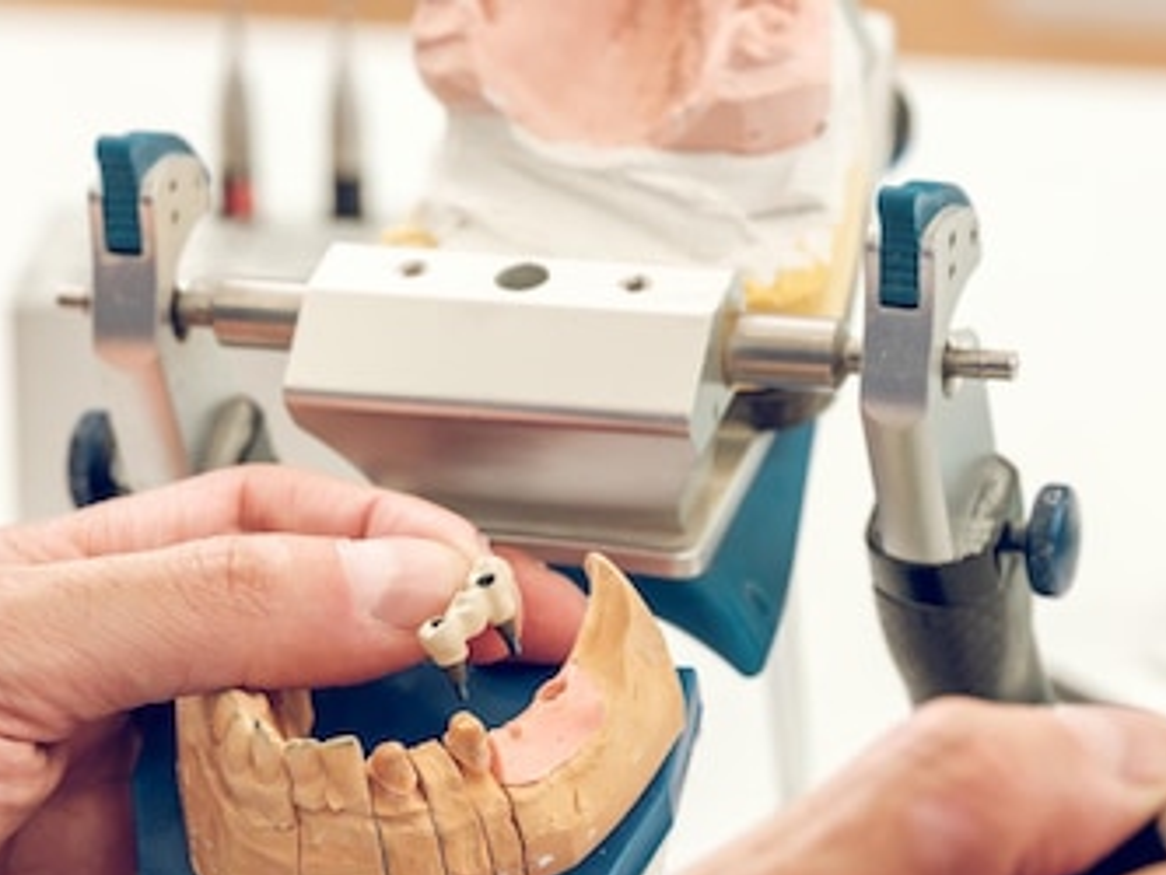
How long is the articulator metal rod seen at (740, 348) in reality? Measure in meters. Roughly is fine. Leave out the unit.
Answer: 0.11
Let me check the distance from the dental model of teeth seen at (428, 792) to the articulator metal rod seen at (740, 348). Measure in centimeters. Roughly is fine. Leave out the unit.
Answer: 9
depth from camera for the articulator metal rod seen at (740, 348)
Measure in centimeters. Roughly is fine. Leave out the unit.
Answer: 61
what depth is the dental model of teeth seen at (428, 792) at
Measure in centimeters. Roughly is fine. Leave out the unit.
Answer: 56
